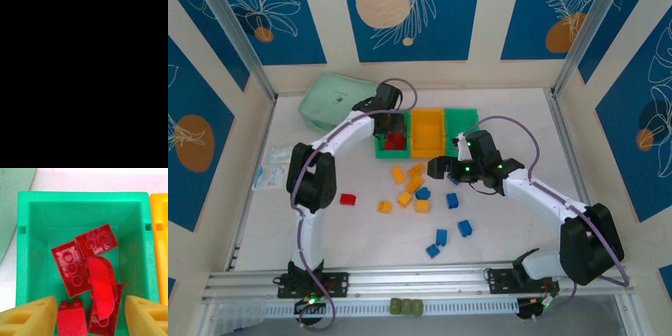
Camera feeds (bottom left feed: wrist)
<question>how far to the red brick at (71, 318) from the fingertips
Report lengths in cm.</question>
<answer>7.3</answer>
